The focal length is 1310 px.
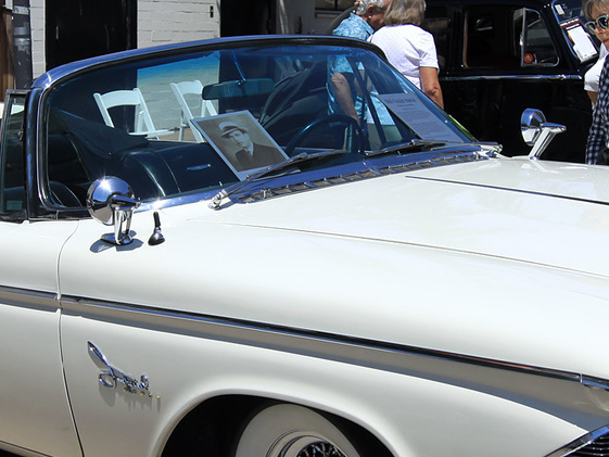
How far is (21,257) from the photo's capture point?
148 inches

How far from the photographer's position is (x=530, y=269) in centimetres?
302

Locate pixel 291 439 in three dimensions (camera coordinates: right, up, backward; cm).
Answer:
(-3, -53, -328)

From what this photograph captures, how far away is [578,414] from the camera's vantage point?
268cm

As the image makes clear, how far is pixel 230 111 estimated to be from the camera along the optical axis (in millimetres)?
4157

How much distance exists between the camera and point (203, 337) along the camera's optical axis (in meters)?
3.27

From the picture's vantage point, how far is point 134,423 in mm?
3483

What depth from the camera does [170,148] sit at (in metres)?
3.94

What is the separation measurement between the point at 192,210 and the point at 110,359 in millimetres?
506

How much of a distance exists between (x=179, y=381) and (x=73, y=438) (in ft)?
1.72

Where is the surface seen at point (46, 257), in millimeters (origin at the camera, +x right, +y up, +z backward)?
(-735, -83, -3700)

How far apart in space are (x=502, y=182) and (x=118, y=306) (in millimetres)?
1318

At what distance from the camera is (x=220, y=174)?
3.91 metres

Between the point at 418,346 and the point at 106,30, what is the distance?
10.9 metres

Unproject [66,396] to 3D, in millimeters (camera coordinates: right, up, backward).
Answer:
(-666, -471, -3642)

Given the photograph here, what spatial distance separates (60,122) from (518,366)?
183 cm

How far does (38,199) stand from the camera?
3881 mm
